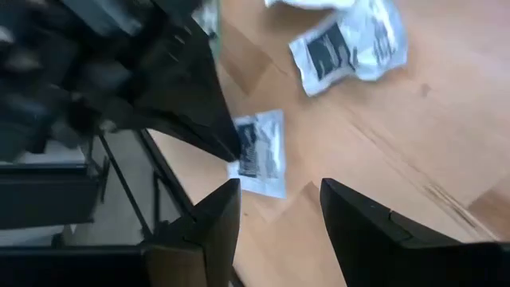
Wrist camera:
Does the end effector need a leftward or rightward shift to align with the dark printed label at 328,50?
right
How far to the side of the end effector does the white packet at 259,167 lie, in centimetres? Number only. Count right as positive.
-1.1
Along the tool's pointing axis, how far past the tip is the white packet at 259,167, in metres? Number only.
0.058
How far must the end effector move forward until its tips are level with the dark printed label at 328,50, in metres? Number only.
0.051
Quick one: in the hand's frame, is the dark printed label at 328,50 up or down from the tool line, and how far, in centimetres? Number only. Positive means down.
-5.4
